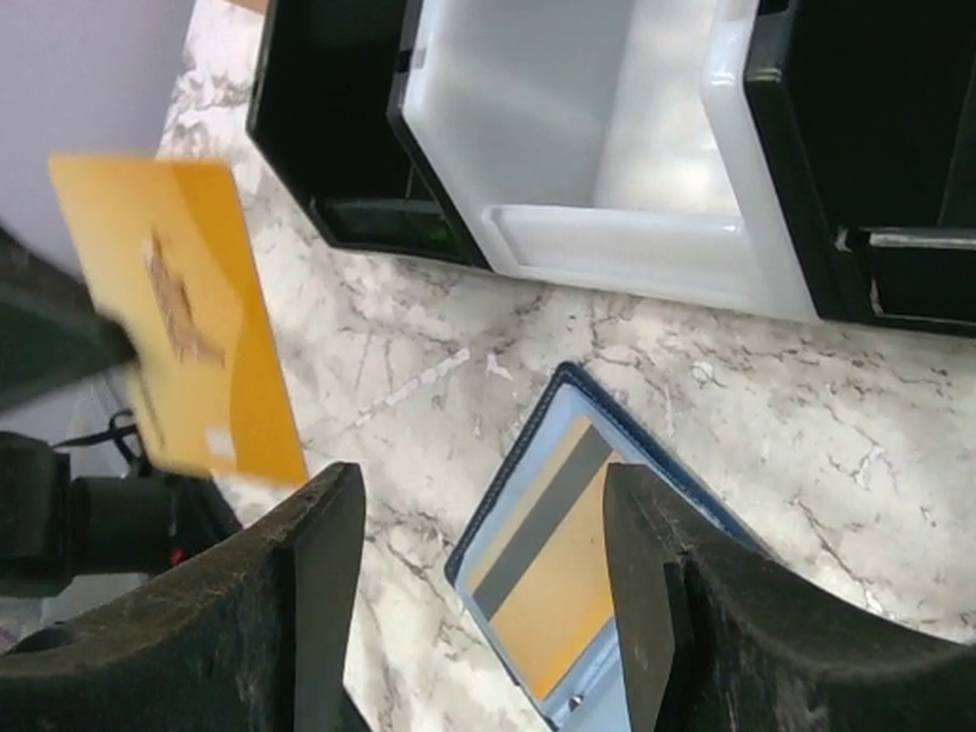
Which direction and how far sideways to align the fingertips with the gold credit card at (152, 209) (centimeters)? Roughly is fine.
7 left
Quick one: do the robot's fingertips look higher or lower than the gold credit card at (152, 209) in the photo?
lower
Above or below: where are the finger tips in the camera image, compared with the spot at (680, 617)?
above
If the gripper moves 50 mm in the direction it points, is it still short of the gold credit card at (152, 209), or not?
yes
